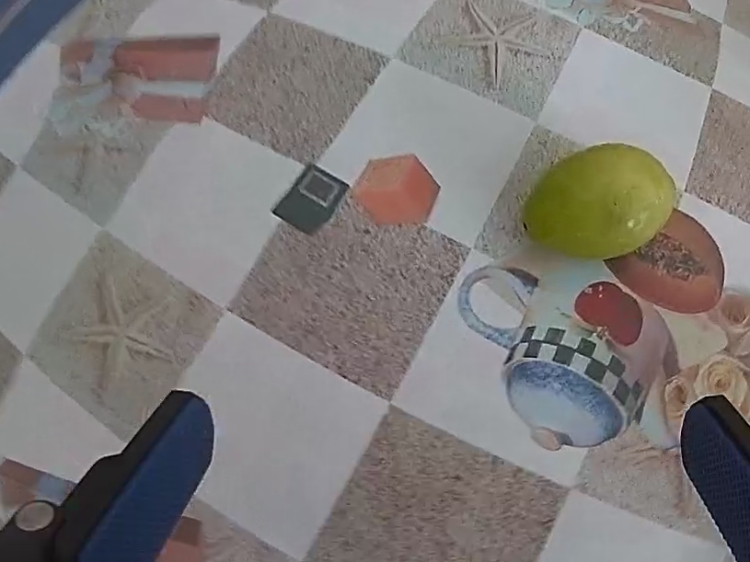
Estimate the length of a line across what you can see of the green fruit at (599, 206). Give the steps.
Real size ≈ 3.7 cm
Endpoints: (574, 155), (623, 253)
Size in pixels = √((623 - 574)² + (253 - 155)²) = 110 px
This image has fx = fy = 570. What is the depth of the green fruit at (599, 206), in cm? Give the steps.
Depth = focal length × real size / size in pixels = 570 × 3.7 / 110 = 19.2 cm
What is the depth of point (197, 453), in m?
0.097
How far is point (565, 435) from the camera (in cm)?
18.1
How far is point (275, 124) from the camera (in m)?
0.223
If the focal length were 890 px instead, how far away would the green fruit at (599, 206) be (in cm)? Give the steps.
Depth = focal length × real size / size in pixels = 890 × 3.7 / 110 = 29.9 cm
